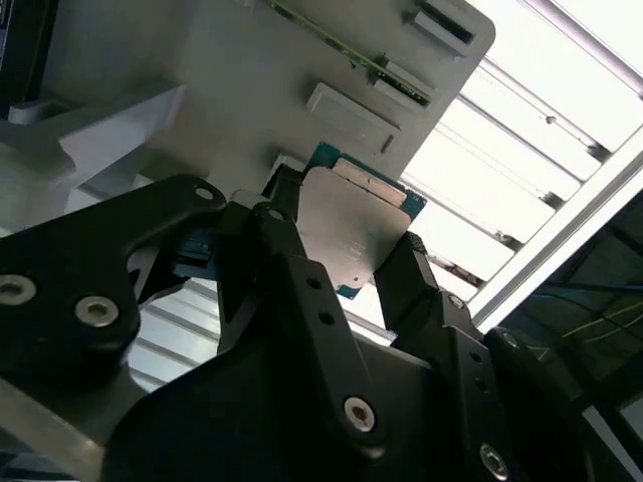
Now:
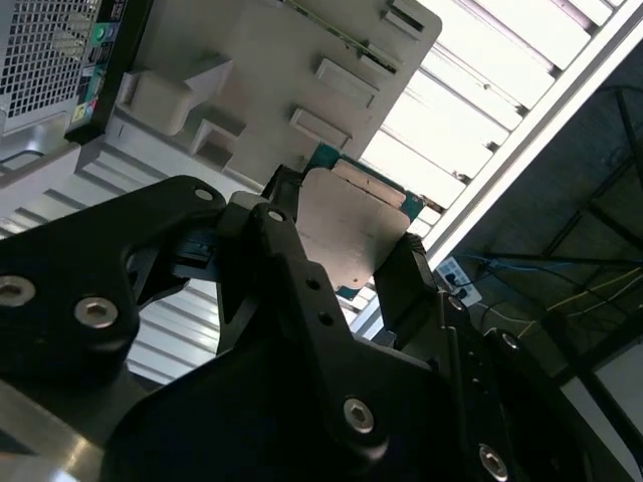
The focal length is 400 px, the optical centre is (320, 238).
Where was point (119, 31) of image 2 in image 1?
[8, 42]
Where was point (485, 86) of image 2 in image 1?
[549, 119]
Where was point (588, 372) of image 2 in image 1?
[610, 406]
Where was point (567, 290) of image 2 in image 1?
[582, 317]
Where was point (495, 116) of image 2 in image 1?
[561, 161]
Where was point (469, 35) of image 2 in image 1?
[533, 49]
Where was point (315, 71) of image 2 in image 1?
[306, 102]
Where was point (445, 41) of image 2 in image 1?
[497, 58]
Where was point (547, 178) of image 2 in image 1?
hidden
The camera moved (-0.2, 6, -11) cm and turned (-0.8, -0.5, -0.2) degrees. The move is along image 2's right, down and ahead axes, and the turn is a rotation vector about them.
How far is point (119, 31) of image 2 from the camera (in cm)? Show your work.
In image 1: (8, 42)
Lens distortion: small
Corrected for the turn = (8, 42) rotated by (0.8, 0.5, 0.2) degrees = (12, 35)
Disparity in x = 12 - 119 = -107 px
Pixels from centre = 12 - 320 = -308 px
Depth = (focal length * move right - pixels from centre * move ahead) / disparity = (400 * (-0.2) - (-308) * (-11)) / (-107) = (-80 - 3388) / (-107) = -3468 / (-107) = 32.4 cm
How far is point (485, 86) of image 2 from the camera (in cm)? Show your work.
In image 1: (549, 119)
Lens distortion: small
Corrected for the turn = (549, 119) rotated by (0.8, 0.5, 0.2) degrees = (555, 113)
Disparity in x = 555 - 485 = 70 px
Pixels from centre = 555 - 320 = 235 px
Depth = (focal length * move right - pixels from centre * move ahead) / disparity = (400 * (-0.2) - 235 * (-11)) / 70 = (-80 - (-2585)) / 70 = 2505 / 70 = 35.8 cm
